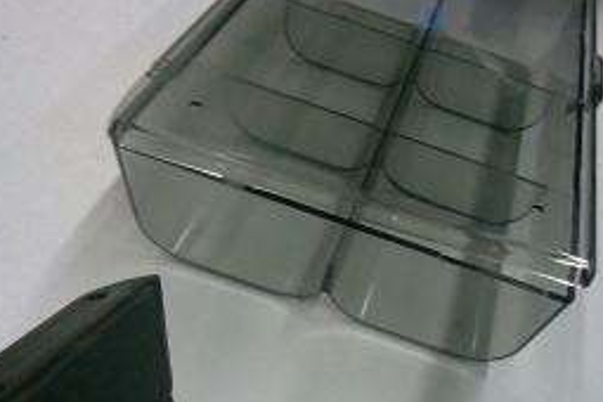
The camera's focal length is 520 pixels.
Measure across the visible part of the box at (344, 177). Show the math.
Physical size ~ 13.3 cm
Endpoints: (126, 177), (589, 177)
Apparent size = 589 - 126 = 463 px
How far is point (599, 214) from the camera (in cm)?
21.8
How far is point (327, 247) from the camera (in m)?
0.136
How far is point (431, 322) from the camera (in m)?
0.152
